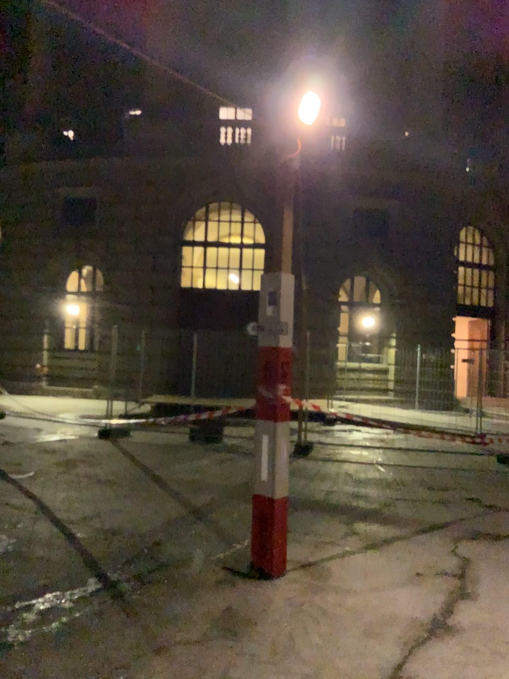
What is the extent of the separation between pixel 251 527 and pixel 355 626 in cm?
98

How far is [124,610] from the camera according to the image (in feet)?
10.1

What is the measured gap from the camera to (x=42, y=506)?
486 cm

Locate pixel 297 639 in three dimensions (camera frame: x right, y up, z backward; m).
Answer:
(0.22, -1.55, -2.87)

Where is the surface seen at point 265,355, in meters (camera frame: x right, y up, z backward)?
(0.08, -0.16, -3.79)

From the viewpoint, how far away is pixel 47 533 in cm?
422

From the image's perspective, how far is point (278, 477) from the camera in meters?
3.85

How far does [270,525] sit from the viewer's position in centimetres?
376

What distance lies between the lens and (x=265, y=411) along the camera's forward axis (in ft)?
12.5

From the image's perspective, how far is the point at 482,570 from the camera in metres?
4.05

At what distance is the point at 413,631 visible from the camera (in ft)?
9.94

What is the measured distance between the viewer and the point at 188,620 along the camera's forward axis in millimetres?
3010

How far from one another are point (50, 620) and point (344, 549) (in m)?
2.30

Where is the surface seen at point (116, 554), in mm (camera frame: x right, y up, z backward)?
(-942, -1529, -3914)
